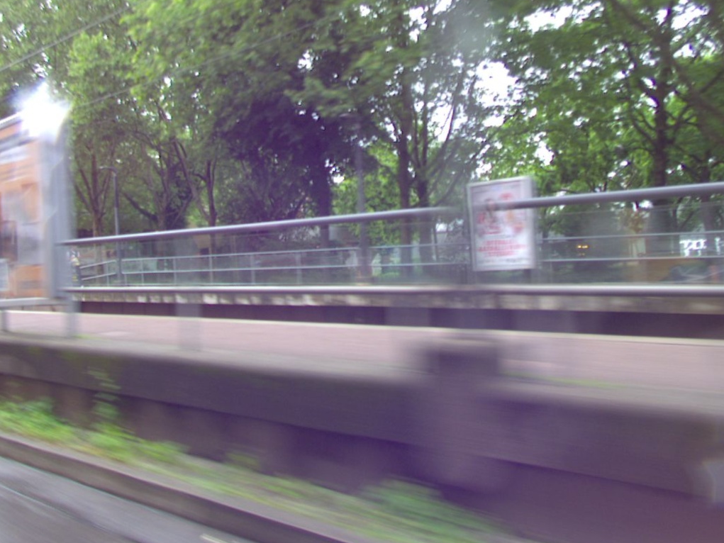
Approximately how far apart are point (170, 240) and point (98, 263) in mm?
45491

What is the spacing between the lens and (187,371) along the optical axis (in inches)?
212

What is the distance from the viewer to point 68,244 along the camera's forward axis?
649 centimetres

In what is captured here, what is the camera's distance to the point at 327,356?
593cm

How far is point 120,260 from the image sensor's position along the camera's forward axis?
5.75m

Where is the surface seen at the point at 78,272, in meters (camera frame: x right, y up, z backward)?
(-2.53, -0.01, -6.12)

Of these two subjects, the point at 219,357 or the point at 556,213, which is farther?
the point at 219,357

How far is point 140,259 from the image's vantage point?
5.63 metres

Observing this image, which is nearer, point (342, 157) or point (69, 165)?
point (69, 165)

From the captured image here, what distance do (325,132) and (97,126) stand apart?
894cm

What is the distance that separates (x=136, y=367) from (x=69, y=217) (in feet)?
6.02

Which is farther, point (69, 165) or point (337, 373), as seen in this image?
point (69, 165)

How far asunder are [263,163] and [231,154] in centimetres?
219

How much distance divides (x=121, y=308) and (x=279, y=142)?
58.7ft

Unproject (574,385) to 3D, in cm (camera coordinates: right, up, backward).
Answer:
(121, -63, -419)

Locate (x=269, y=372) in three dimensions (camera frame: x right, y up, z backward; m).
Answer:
(-0.68, -0.73, -5.18)

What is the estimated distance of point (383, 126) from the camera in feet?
72.0

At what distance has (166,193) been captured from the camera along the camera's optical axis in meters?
41.7

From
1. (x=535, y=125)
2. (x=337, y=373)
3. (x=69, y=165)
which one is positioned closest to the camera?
(x=337, y=373)

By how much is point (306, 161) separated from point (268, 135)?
5.08 ft

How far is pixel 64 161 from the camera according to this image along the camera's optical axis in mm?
6536

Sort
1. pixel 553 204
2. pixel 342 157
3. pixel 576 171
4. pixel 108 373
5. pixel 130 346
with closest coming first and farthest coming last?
pixel 553 204, pixel 108 373, pixel 130 346, pixel 342 157, pixel 576 171

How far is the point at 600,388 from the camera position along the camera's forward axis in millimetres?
3889
